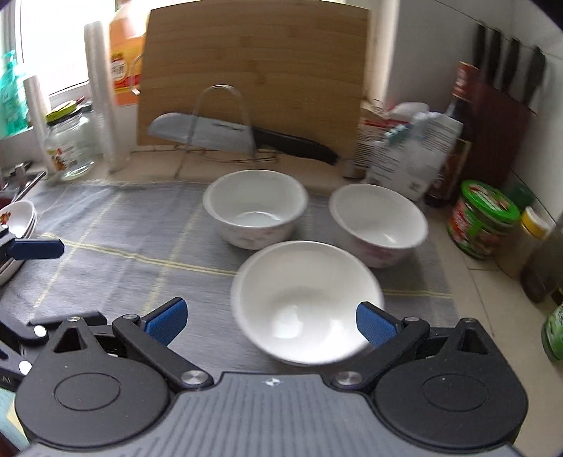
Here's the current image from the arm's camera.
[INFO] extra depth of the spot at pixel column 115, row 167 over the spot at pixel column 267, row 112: 8.2 cm
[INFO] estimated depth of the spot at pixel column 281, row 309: 23.2 cm
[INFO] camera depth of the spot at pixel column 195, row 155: 46.5 cm
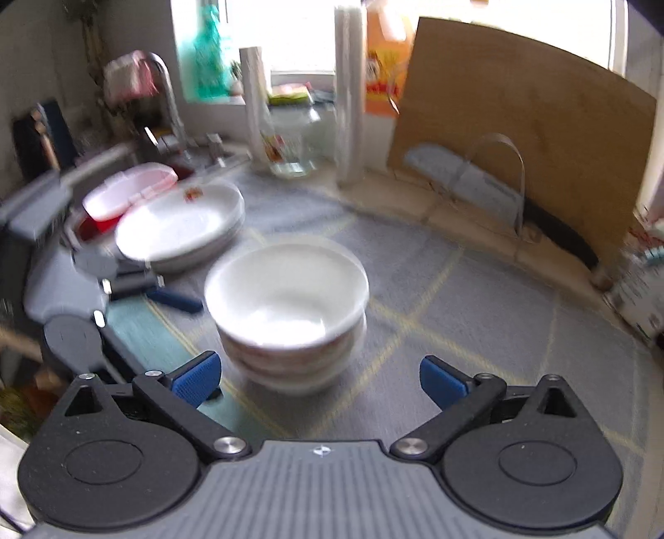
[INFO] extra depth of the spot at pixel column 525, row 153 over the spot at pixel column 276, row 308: 4.7 cm
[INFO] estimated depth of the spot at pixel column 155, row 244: 37.9 cm
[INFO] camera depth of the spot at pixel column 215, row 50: 60.3 cm
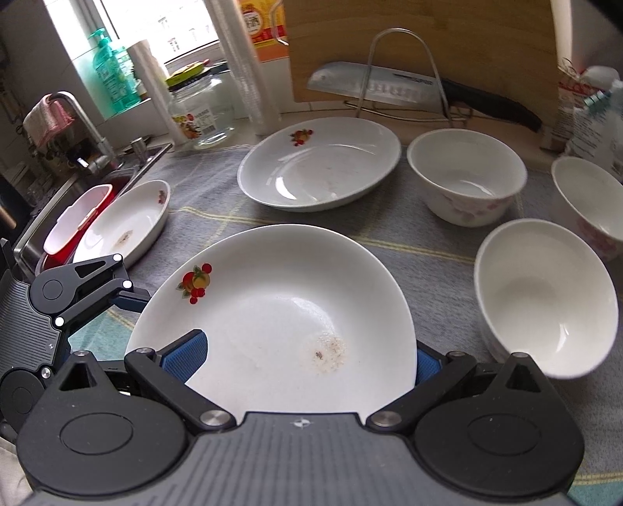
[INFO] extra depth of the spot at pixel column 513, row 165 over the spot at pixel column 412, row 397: 13.6 cm
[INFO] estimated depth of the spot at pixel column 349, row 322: 14.6 cm
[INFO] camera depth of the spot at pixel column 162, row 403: 6.3 cm
